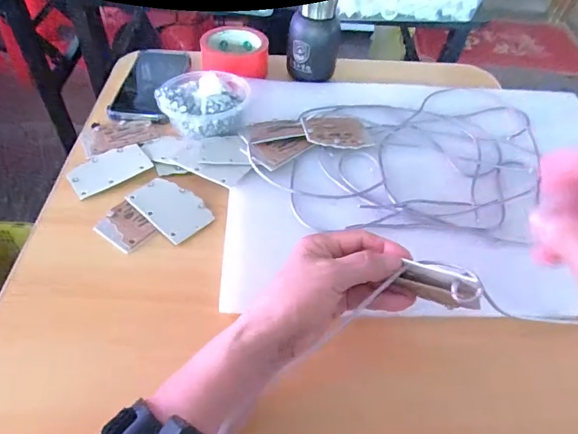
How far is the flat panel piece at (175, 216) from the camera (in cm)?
43.5
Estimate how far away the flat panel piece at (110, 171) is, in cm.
46.6
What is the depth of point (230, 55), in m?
0.597
